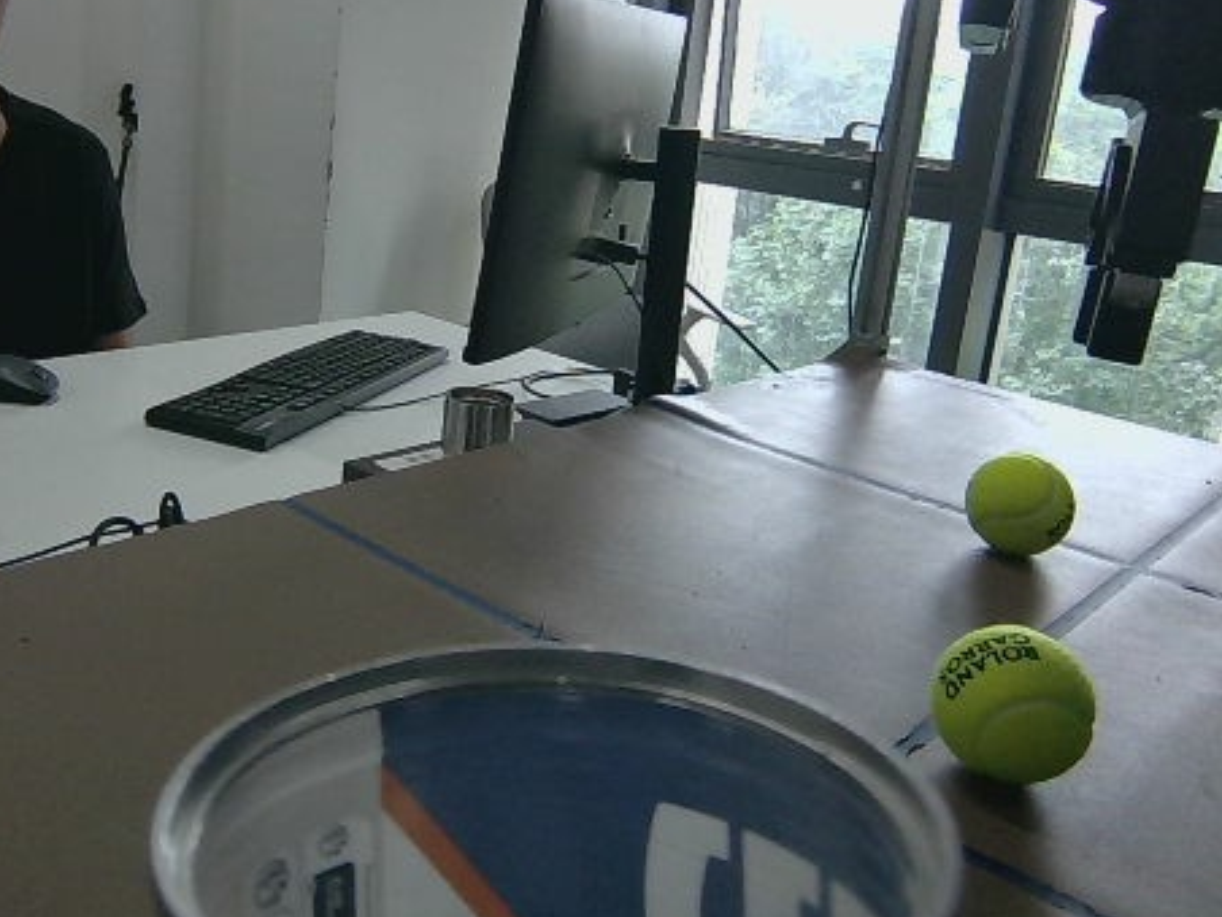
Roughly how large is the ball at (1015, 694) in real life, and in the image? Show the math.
True size: about 6.6 cm
Edge pixels: (1015, 626), (1015, 783)
Size in pixels = 783 - 626 = 157 px
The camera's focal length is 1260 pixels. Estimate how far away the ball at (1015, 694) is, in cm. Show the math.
Depth = focal length * true size / size in pixels = 1260 * 6.6 / 157 = 53.0 cm
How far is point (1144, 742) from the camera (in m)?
0.607
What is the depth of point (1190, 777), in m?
0.577
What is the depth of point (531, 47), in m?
1.018
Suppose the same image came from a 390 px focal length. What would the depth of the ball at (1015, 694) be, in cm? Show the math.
Depth = focal length * true size / size in pixels = 390 * 6.6 / 157 = 16.4 cm
